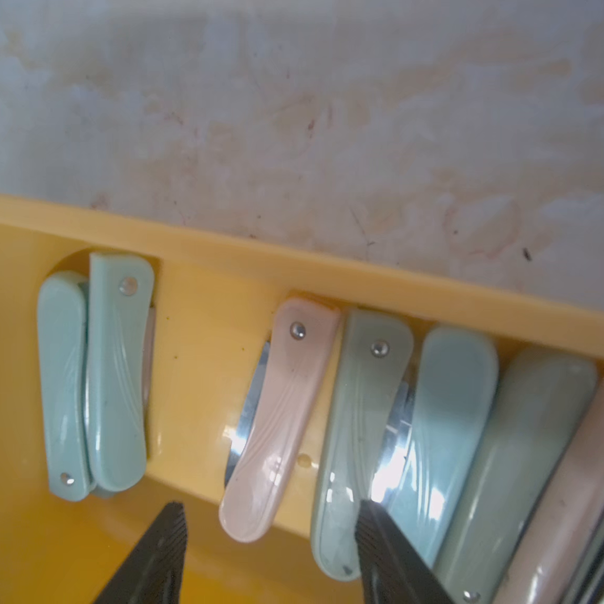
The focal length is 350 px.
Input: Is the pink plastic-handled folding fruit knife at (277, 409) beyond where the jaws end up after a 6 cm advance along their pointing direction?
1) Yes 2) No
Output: 2)
